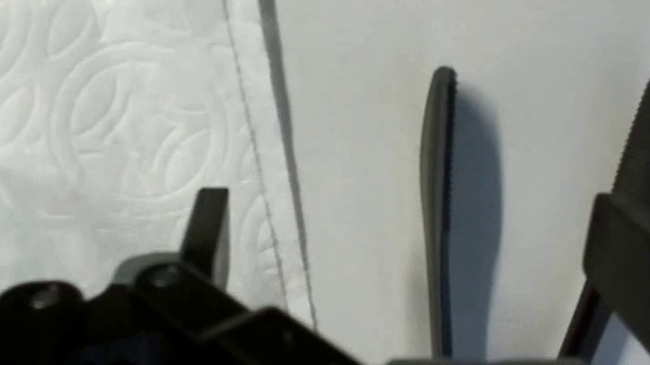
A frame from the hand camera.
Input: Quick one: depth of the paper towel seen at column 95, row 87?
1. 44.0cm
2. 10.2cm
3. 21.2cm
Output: 3
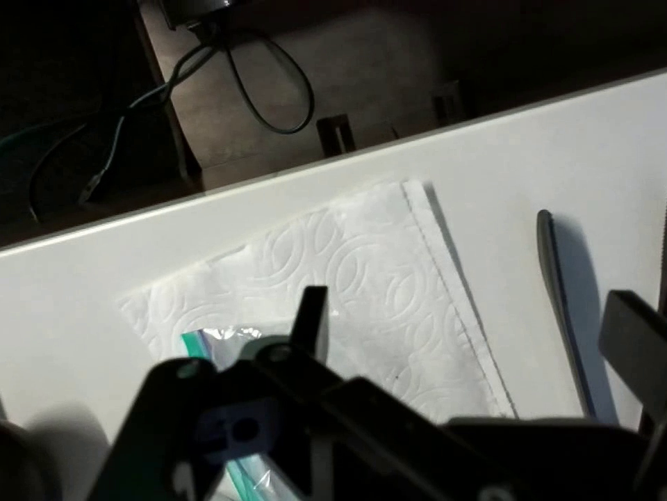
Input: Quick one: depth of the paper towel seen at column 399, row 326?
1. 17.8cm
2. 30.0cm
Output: 2
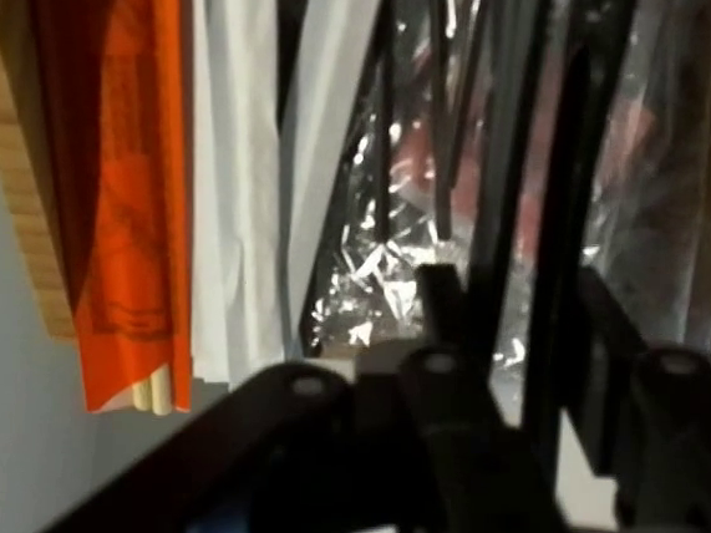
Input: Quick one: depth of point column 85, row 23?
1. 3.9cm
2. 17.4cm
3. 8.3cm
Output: 2
